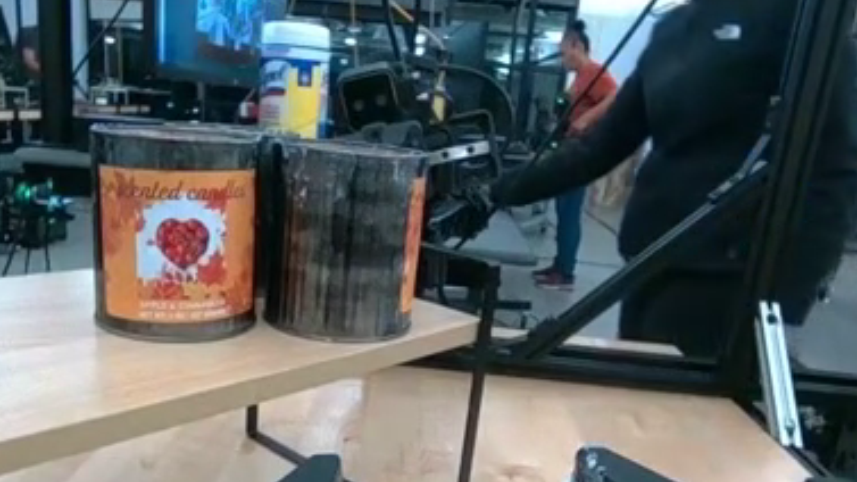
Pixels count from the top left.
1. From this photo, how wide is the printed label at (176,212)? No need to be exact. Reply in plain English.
Just about 65 mm.
